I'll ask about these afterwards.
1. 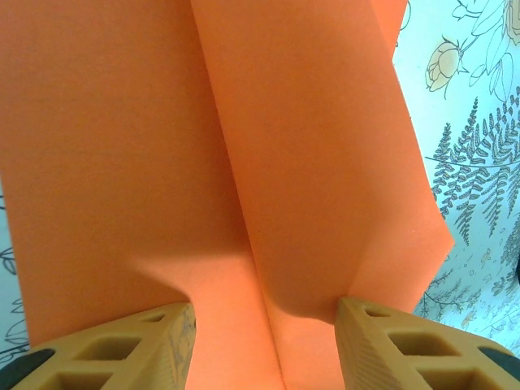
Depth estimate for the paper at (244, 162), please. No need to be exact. 7 cm
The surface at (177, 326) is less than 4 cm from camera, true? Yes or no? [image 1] no
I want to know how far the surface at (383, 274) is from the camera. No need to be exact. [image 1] 10 cm
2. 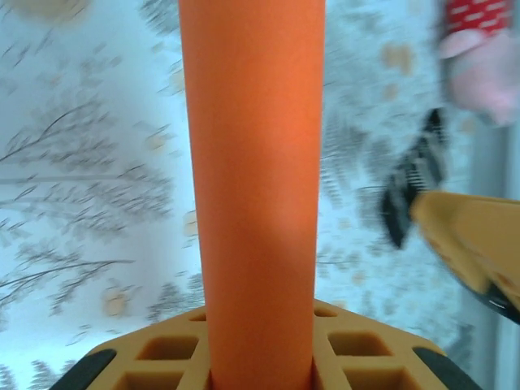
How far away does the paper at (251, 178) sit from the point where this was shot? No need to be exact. 4 cm
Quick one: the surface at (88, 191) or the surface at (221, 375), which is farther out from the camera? the surface at (88, 191)
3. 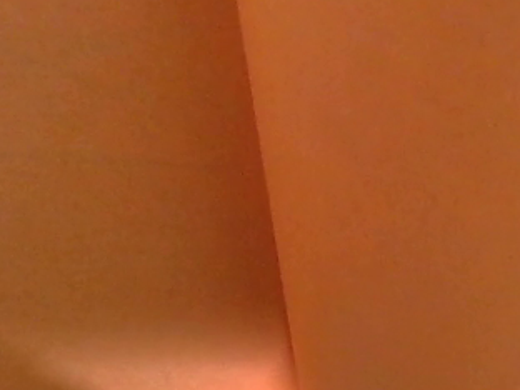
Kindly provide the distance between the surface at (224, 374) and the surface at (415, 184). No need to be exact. 3 cm
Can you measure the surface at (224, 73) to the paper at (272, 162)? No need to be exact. 1 cm
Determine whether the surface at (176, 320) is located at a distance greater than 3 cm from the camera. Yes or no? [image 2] yes
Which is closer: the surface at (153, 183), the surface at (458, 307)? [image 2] the surface at (153, 183)
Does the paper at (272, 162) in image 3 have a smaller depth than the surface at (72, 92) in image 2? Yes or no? yes
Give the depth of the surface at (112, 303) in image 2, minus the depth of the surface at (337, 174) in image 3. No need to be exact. 10 cm
